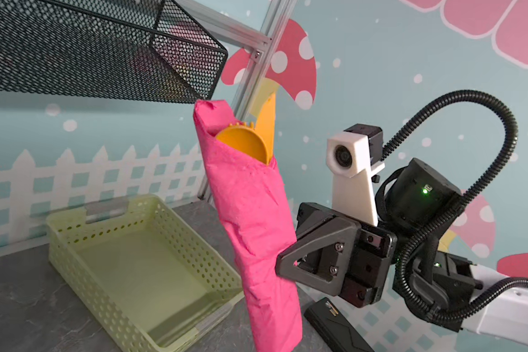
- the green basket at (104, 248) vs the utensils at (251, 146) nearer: the utensils
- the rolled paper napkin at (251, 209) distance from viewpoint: 0.210 meters
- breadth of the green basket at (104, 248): 0.304 meters
